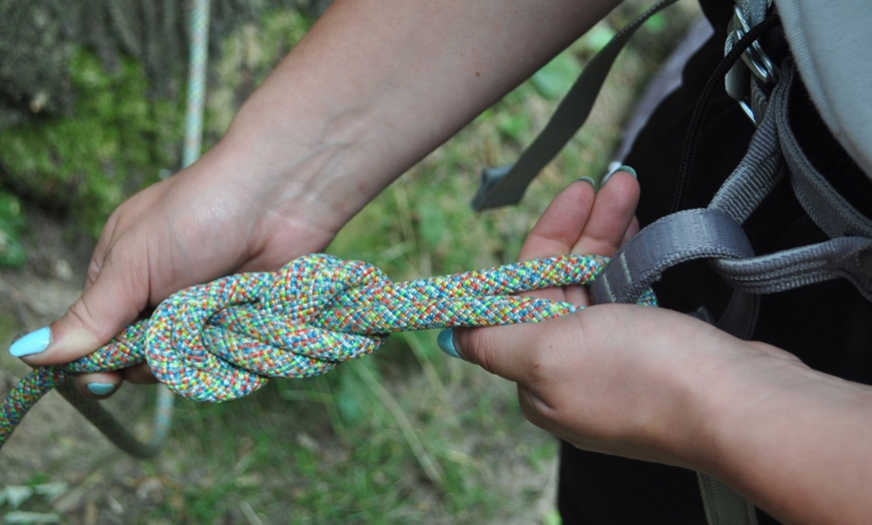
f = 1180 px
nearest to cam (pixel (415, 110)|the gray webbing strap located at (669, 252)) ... gray webbing strap located at (669, 252)
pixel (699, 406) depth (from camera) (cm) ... 33.7
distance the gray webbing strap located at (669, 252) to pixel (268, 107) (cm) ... 17.3
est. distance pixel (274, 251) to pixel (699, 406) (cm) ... 20.7
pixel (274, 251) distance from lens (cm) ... 48.2
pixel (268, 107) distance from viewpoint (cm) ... 45.7
